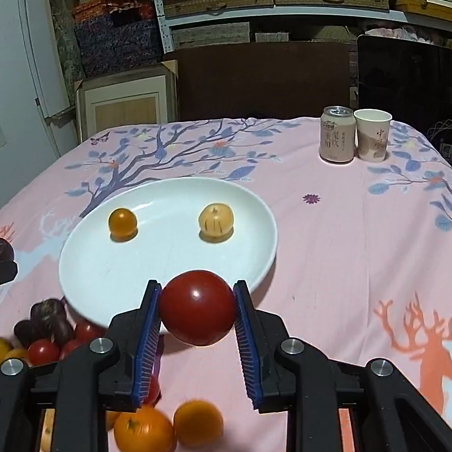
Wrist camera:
If this image had been mistakenly mirrored left-to-right, on which side of the paper cup would the red tomato at 197,304 appear, left or right? -> right
In a per-half count of items, which half's total, right or left, does the paper cup add to? -> right
If the left arm grips the red tomato at 197,304 across its width and the right arm grips the paper cup the same way, which arm's gripper is open wider, right arm or left arm? -> right arm
With pixel rows counted downward from the top edge, which has the smaller row number, the red tomato at 197,304 or the paper cup? -> the paper cup
Would rotating the camera to the right push the white plate at 105,276 further from the centre of view? -> yes
Suppose the paper cup exactly fills one box and the red tomato at 197,304 exactly fills another. Which box holds the paper cup, the smaller box or the bigger box? -> the bigger box
